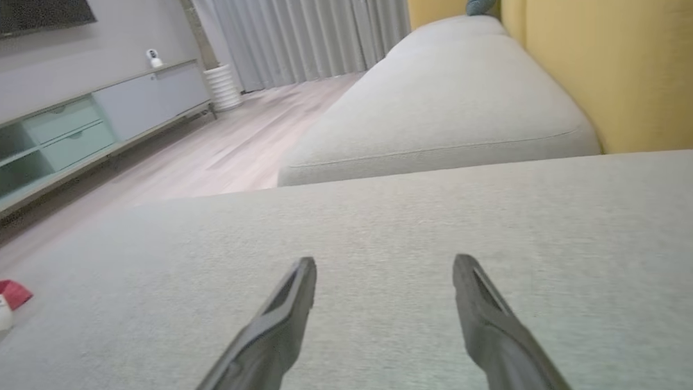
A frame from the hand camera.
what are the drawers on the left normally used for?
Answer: They're for storing household items out of sight.
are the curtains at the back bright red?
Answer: No, the curtains at the back are grey.
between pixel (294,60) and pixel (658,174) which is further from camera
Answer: It's pixel (294,60).
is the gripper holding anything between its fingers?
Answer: no, it's empty
